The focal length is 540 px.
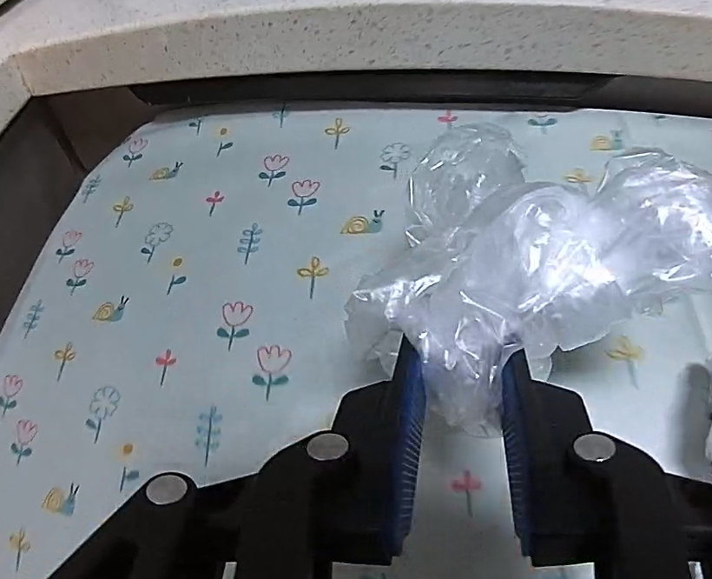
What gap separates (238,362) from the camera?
0.222 m

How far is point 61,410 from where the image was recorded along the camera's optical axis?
0.223 metres

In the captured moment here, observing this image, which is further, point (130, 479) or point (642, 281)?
point (130, 479)

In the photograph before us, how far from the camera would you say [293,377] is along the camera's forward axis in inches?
8.34

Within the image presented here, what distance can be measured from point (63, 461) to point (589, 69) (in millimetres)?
320

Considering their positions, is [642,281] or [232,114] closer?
[642,281]

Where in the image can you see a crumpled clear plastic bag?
(529, 268)

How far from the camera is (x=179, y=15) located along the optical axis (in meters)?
0.267

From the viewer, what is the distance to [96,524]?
0.618 feet

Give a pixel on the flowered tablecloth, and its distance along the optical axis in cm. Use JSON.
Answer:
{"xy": [181, 302], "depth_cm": 24.6}

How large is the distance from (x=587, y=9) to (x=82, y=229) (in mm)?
305

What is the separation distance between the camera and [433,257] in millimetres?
122

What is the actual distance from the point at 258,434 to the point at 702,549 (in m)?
0.165

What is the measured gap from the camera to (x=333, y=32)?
0.835 feet

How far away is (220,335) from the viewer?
23.1 cm

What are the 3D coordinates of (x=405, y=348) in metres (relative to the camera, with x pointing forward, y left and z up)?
(0.114, -0.010, -0.013)

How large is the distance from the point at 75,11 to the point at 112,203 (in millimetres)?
155

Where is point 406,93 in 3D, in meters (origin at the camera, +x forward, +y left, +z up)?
(0.288, -0.027, 0.110)

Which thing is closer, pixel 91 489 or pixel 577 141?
pixel 91 489
